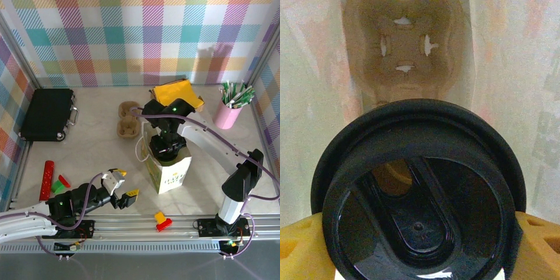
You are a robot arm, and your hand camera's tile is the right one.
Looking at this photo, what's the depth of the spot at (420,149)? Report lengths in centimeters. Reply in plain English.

From where the picture was taken, the spot at (420,149) is about 7.6 centimetres away.

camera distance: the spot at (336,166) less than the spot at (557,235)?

No

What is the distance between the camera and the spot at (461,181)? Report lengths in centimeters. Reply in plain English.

The spot at (461,181) has a depth from the camera of 8.3 centimetres.

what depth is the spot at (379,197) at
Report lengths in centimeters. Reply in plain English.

The camera is separated from the spot at (379,197) by 8.8 centimetres.

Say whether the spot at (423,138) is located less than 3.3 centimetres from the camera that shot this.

No

